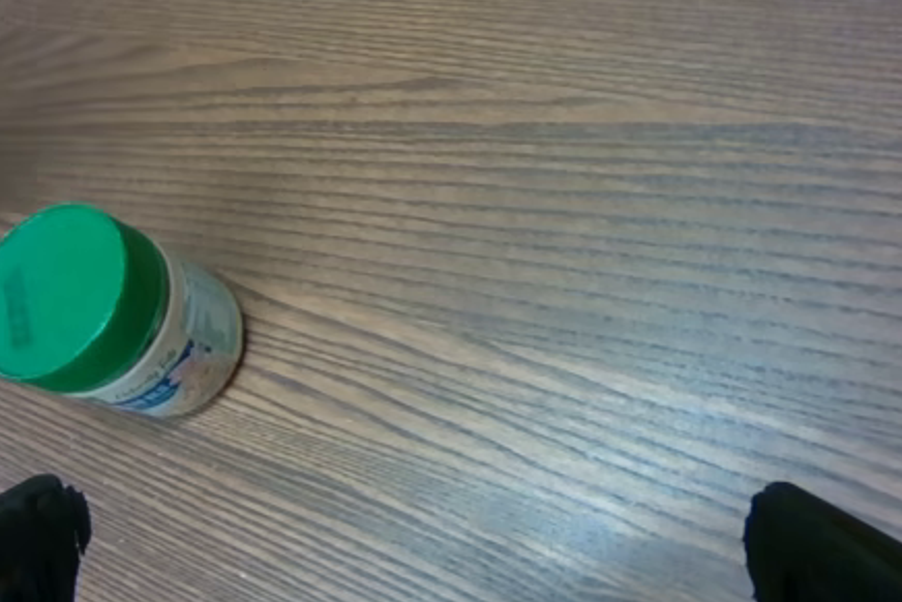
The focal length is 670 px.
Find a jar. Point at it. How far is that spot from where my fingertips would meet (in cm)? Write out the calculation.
Where the fingertips would meet: at (427, 514), depth ≈ 9.5 cm
Jar: at (106, 321), depth ≈ 22.1 cm
Ahead = object depth - fingertip depth = 22.1 - 9.5 = 12.6 cm
Right of the fingertips ≈ -10.6 cm
Down from the fingertips ≈ -1.7 cm
Total distance = √(ahead² + right² + down²) = √(12.6² + (-10.6)² + (-1.7)²) = 16.6 cm
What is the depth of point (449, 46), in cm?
33.4
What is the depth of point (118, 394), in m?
0.243
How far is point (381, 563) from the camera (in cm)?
25.3
